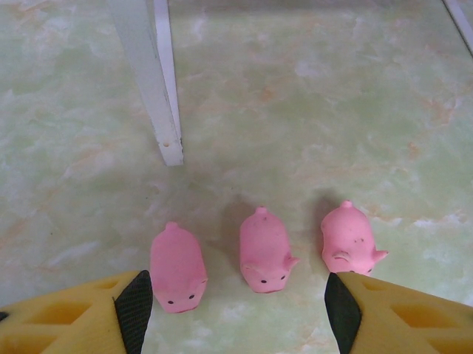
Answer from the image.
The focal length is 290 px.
which is deeper the pink pig toy at (178, 273) or the white shelf leg at (134, 16) the pink pig toy
Judging by the image, how wide do you think the small rounded pink plastic pig at (267, 261) is? (in centimeters) 3.1 centimeters
Guess how far the small rounded pink plastic pig at (267, 261) is from the lens. (in centimeters) 16.1 centimeters
